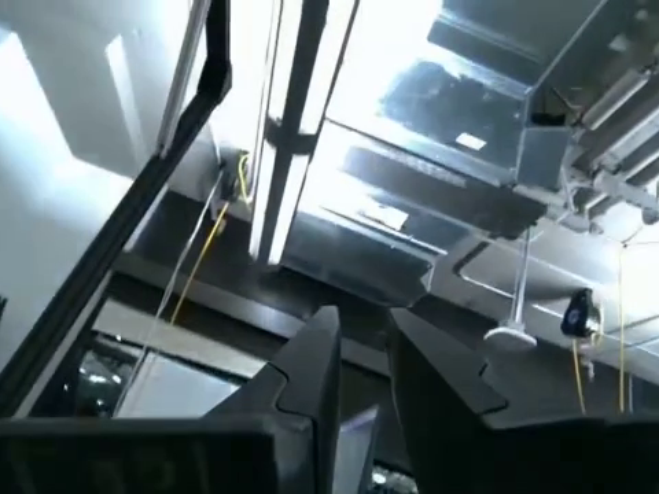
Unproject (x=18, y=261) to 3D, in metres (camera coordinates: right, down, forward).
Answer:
(-2.082, 0.096, 2.938)

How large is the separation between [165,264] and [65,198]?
37.03 inches

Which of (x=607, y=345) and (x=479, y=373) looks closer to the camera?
(x=479, y=373)

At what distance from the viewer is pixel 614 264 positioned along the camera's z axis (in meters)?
2.94

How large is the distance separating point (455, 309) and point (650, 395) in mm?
1597

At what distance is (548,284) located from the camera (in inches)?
131.58

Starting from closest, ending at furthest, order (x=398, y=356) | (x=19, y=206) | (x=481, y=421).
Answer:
1. (x=481, y=421)
2. (x=398, y=356)
3. (x=19, y=206)

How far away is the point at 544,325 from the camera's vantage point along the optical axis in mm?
3652

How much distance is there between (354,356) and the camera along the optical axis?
3.70m

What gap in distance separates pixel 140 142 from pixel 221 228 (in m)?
1.43

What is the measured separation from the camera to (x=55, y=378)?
3.26 meters

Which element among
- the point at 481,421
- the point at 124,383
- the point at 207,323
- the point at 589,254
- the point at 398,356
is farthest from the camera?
the point at 207,323

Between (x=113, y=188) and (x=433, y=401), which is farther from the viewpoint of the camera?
(x=113, y=188)

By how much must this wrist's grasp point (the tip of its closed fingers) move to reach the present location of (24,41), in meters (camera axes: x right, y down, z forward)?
(-1.436, -0.976, 1.933)

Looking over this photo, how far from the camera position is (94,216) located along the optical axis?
10.157ft

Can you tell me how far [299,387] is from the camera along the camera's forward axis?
6.6cm

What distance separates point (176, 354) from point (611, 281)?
3.21 m

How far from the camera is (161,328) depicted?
354.0 cm

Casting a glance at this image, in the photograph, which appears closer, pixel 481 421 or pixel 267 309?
pixel 481 421

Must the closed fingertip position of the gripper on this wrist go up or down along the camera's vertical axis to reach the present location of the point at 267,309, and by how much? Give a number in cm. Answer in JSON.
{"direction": "down", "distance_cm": 48.9}

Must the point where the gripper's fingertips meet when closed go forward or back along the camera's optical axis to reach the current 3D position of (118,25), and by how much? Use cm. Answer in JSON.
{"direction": "forward", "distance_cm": 187.9}

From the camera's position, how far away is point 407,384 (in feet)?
0.30

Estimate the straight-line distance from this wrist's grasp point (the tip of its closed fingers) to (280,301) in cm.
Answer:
362.3

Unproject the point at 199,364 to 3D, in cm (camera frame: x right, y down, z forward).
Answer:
(-99.9, 90.3, 341.4)

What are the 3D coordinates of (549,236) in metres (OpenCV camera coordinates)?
(1.504, -0.071, 3.033)

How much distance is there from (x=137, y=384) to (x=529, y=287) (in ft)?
9.92

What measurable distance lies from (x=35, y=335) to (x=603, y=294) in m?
3.48
